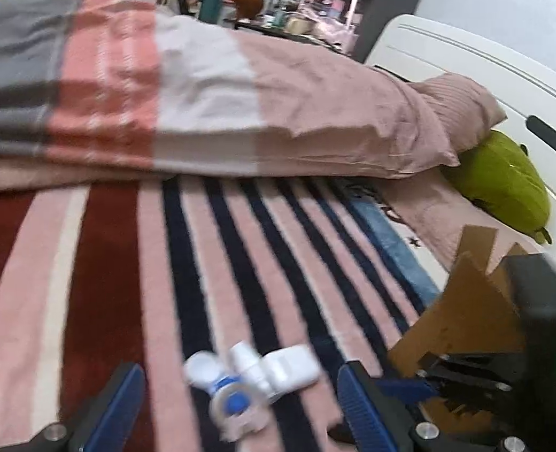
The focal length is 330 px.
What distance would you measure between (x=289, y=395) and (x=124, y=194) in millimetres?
328

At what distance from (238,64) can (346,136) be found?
0.722ft

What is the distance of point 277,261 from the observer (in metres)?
0.408

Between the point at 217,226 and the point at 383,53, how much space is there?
132.7cm

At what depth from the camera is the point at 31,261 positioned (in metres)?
0.261

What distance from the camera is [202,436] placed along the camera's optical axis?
0.199 meters

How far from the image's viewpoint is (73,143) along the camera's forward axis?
36.0 centimetres

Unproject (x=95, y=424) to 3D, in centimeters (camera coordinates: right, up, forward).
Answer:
(-4.8, -5.2, 6.5)

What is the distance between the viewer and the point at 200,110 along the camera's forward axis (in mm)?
451

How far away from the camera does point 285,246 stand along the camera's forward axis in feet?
1.440

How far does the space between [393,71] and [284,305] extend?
129.1 cm

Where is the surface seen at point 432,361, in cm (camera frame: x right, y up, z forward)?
(16.2, -13.0, 28.8)

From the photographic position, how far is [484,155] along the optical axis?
69.3cm

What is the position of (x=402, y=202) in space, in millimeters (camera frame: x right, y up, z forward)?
(265, 55, 664)

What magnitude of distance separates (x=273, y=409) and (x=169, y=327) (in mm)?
117

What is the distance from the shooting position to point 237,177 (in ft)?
1.850

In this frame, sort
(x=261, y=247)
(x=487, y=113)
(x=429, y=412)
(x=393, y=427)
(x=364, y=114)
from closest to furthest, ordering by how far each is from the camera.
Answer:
(x=393, y=427)
(x=429, y=412)
(x=261, y=247)
(x=364, y=114)
(x=487, y=113)

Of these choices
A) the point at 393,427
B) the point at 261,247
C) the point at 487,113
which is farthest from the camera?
the point at 487,113

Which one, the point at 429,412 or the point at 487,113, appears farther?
the point at 487,113

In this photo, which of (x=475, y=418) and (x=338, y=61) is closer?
(x=475, y=418)

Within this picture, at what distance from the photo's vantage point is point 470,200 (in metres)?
0.746

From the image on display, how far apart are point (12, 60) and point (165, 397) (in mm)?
478

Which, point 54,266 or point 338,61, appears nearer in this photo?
point 54,266
